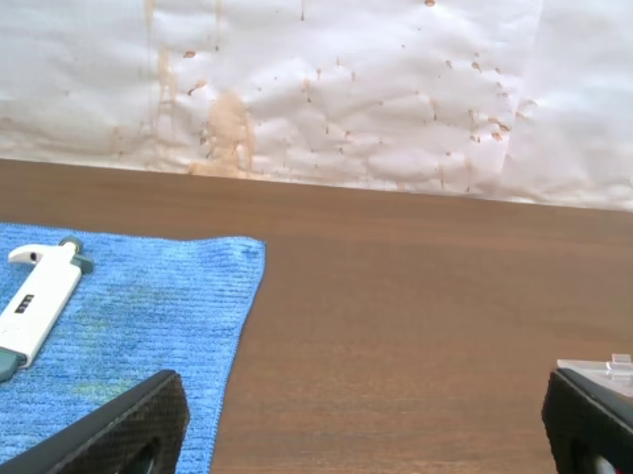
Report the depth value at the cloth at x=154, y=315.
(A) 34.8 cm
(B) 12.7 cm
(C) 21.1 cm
A
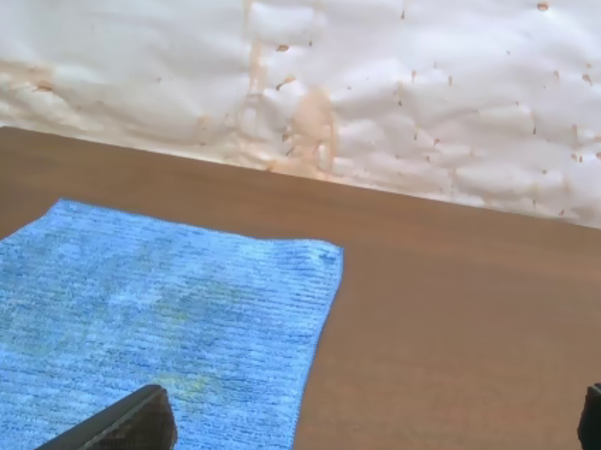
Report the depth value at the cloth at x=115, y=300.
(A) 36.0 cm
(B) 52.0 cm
A
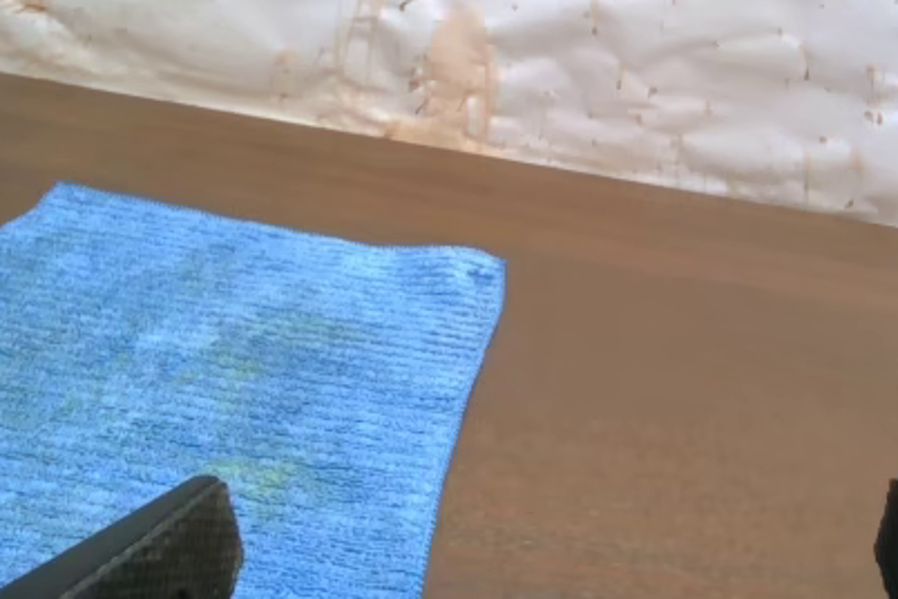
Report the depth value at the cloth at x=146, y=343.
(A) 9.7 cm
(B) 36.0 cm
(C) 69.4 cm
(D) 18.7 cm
B
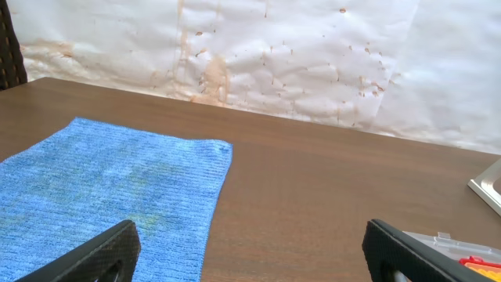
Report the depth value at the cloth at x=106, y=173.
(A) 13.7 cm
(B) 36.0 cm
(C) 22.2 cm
B
